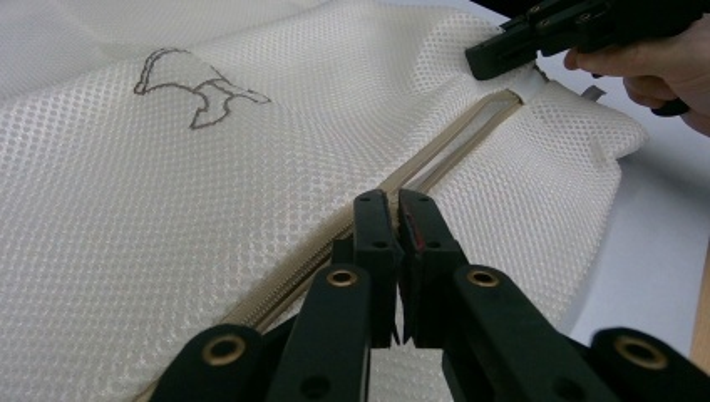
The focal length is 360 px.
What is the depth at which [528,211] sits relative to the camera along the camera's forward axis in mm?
195

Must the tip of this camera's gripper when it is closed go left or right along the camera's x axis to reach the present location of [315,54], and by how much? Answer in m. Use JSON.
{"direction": "left", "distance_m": 0.039}

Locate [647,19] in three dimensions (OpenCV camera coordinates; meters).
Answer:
(0.162, -0.101, 0.200)

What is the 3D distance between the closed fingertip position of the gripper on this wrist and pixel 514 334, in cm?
6.0

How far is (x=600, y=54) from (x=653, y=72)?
0.103ft

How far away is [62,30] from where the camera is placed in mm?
276

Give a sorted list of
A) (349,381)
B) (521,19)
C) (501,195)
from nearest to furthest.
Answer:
(349,381)
(501,195)
(521,19)

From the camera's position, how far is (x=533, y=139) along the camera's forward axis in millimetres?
229

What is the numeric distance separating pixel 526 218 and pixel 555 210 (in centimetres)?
2.1

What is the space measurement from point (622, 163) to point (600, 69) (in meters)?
0.097

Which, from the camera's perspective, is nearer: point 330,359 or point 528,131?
point 330,359

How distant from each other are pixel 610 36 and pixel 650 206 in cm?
12.9

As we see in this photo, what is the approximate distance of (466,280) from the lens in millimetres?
71

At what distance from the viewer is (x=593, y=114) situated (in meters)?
0.243

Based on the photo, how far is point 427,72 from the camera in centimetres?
25.8

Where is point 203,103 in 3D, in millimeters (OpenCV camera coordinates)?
(-90, -59, 216)

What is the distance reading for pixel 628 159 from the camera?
0.290 metres

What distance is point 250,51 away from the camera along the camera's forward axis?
0.251m

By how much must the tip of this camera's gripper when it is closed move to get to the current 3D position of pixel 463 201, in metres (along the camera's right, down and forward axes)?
(0.045, -0.007, 0.071)

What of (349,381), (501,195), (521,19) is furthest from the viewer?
(521,19)

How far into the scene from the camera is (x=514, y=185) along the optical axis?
0.657ft

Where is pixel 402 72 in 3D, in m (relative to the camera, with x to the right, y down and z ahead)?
(0.034, -0.092, 0.261)

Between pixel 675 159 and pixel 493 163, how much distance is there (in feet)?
0.700

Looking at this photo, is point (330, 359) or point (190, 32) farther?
point (190, 32)

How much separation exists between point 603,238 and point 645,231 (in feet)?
0.121

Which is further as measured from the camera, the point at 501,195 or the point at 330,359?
the point at 501,195

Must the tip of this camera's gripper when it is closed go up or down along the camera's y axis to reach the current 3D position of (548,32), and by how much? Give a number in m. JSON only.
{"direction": "up", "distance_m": 0.112}
